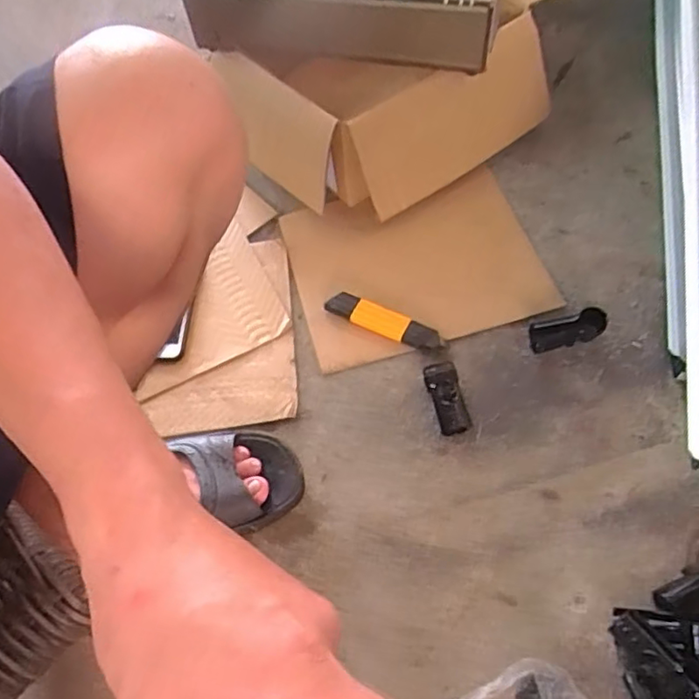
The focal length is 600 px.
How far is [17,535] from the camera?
1.373 ft

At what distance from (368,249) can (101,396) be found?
0.554 meters

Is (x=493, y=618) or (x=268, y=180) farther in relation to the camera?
(x=268, y=180)

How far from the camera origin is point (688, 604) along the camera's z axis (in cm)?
52.8

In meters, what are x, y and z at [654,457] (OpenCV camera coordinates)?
(0.326, 0.116, 0.638)

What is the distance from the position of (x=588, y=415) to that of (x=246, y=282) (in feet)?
1.455

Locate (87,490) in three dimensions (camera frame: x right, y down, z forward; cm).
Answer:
(-10.3, 5.5, 23.2)

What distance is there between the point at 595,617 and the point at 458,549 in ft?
0.452

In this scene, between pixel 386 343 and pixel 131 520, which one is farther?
pixel 386 343

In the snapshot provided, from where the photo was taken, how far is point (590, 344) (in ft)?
2.308

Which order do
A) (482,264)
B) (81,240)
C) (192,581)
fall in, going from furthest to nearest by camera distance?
(482,264) → (81,240) → (192,581)

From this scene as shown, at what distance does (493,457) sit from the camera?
0.640m

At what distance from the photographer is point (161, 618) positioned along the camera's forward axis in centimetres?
21.1

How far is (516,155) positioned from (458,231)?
0.188 metres

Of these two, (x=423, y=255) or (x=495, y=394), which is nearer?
(x=495, y=394)

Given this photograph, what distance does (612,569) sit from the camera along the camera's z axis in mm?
580

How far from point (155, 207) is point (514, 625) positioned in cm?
48.3

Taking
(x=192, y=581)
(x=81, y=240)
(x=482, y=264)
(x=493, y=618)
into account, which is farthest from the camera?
(x=482, y=264)

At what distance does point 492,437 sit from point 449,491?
7.8 centimetres

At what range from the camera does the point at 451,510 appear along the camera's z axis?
61.4 cm

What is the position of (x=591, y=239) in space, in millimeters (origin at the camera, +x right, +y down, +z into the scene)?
(316, -143, 789)

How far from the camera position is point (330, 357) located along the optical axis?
710mm

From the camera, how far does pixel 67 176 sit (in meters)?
0.334
